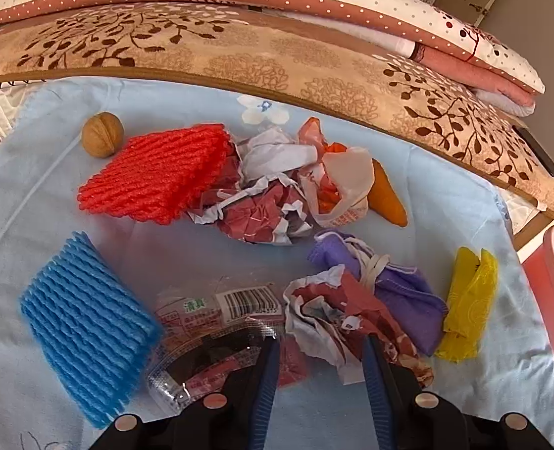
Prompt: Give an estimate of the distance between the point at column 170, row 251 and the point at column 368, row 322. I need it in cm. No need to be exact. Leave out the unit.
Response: 11

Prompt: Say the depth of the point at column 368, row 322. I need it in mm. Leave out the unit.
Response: 127

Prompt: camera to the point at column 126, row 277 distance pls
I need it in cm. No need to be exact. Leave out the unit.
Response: 15

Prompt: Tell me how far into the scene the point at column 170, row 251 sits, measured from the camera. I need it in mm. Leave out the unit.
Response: 167

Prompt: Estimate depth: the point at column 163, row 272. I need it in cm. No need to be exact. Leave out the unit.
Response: 16

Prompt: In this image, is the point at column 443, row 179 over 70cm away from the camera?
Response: nope

